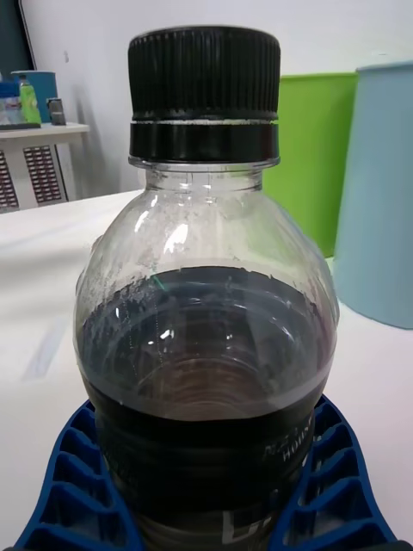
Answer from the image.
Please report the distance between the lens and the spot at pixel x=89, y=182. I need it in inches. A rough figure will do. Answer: 88 inches.
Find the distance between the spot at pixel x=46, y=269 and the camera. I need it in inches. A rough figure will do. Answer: About 18 inches.
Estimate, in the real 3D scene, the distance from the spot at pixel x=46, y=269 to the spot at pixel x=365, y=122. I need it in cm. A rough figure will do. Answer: 42 centimeters
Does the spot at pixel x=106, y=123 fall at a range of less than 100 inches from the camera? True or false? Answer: True
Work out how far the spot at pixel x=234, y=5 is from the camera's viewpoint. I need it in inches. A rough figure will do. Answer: 26 inches, roughly.
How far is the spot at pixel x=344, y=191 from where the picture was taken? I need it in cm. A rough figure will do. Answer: Roughly 34 centimeters.
